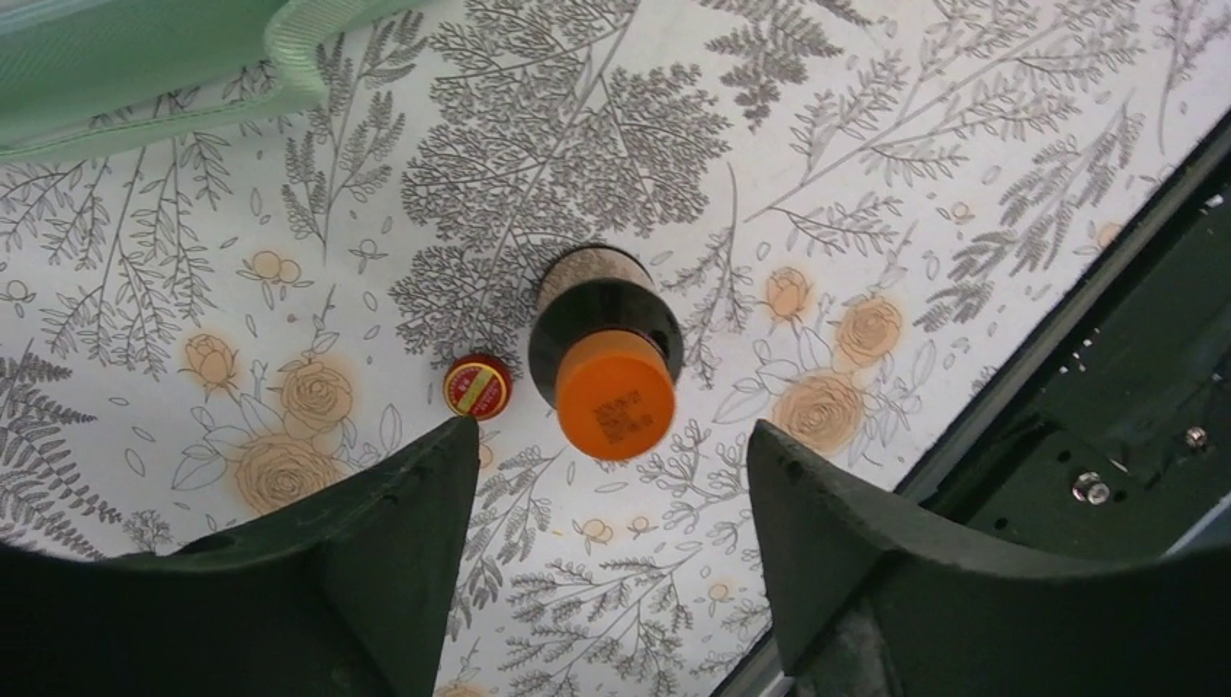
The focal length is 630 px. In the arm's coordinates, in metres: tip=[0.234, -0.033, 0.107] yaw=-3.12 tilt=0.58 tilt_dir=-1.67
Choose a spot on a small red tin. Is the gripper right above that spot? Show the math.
Small red tin: at (479, 388)
Going straight down, the gripper lands at: (609, 433)
Error right in the image ≈ -0.043 m
Error up in the image ≈ -0.020 m, ignoring height (the point only appears above the landing spot because of the viewpoint)
Image right, in the arm's axes = (cos(yaw), sin(yaw)) = (cos(-3.12), sin(-3.12)) = (-1.000, -0.022)
Image up, in the arm's axes = (-sin(yaw), cos(yaw)) = (0.022, -1.000)
Move = error right × image right + error up × image up = -0.043 × (-1.000, -0.022) + (-0.020) × (0.022, -1.000) = (0.043, 0.021) m
New position = tip + move = (0.234, -0.033) + (0.043, 0.021) = (0.277, -0.012) m
Distance to move = √(0.043² + 0.021²) = 0.048 m
Lined up (within 0.02 m)? 0.048 ≥ 0.02, so no
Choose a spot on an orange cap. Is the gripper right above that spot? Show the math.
Orange cap: at (603, 340)
Going straight down, the gripper lands at: (609, 433)
Error right in the image ≈ -0.001 m
Error up in the image ≈ 0.022 m
Image right, in the arm's axes = (cos(yaw), sin(yaw)) = (cos(-3.12), sin(-3.12)) = (-1.000, -0.022)
Image up, in the arm's axes = (-sin(yaw), cos(yaw)) = (0.022, -1.000)
Move = error right × image right + error up × image up = -0.001 × (-1.000, -0.022) + 0.022 × (0.022, -1.000) = (0.001, -0.022) m
New position = tip + move = (0.234, -0.033) + (0.001, -0.022) = (0.235, -0.055) m
Distance to move = √(0.001² + (-0.022)²) = 0.022 m
Lined up (within 0.02 m)? 0.022 ≥ 0.02, so no
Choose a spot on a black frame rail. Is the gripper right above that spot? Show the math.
Black frame rail: at (1133, 365)
Going straight down, the gripper lands at: (609, 433)
Error right in the image ≈ 0.235 m
Error up in the image ≈ -0.020 m, ignoring height (the point only appears above the landing spot because of the viewpoint)
Image right, in the arm's axes = (cos(yaw), sin(yaw)) = (cos(-3.12), sin(-3.12)) = (-1.000, -0.022)
Image up, in the arm's axes = (-sin(yaw), cos(yaw)) = (0.022, -1.000)
Move = error right × image right + error up × image up = 0.235 × (-1.000, -0.022) + (-0.020) × (0.022, -1.000) = (-0.235, 0.015) m
New position = tip + move = (0.234, -0.033) + (-0.235, 0.015) = (-0.001, -0.018) m
Distance to move = √((-0.235)² + 0.015²) = 0.235 m
Lined up (within 0.02 m)? 0.235 ≥ 0.02, so no
